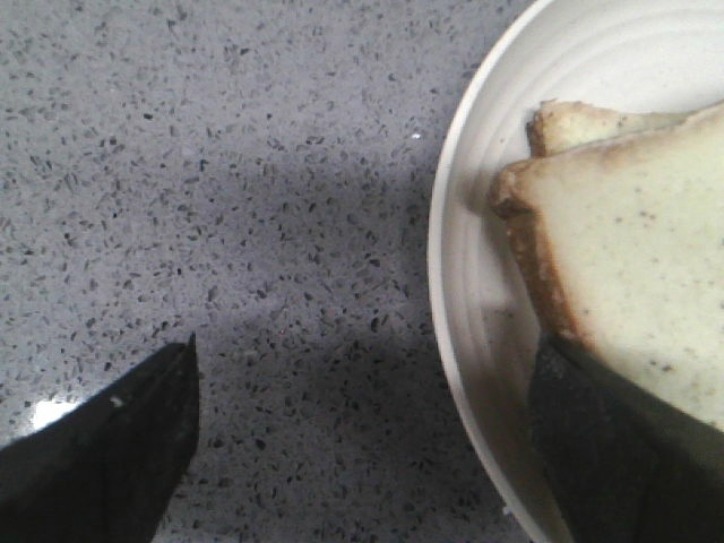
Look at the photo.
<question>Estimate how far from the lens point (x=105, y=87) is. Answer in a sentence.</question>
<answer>Point (x=105, y=87) sits 0.160 meters from the camera.</answer>
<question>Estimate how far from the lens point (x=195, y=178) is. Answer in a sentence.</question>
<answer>Point (x=195, y=178) sits 0.158 meters from the camera.</answer>
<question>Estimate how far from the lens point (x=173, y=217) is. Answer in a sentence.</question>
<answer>Point (x=173, y=217) sits 0.156 meters from the camera.</answer>
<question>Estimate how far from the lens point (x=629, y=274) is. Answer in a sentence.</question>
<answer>Point (x=629, y=274) sits 0.124 meters from the camera.</answer>
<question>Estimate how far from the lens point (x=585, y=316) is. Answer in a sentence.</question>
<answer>Point (x=585, y=316) sits 0.123 meters from the camera.</answer>
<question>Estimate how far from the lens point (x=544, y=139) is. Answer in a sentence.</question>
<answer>Point (x=544, y=139) sits 0.152 meters from the camera.</answer>
